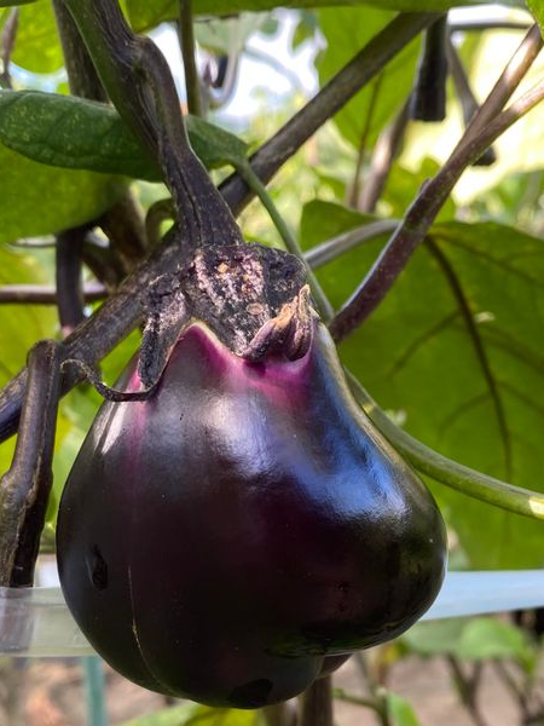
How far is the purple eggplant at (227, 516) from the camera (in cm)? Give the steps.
Edge pixels: (56, 525), (445, 525)
Real size ≈ 8.8 cm
Size in pixels = 445 − 56 = 389 px
Focal length ≈ 940 px
Depth = focal length × real size ÷ size in pixels = 940 × 8.8 ÷ 389 = 21.3 cm
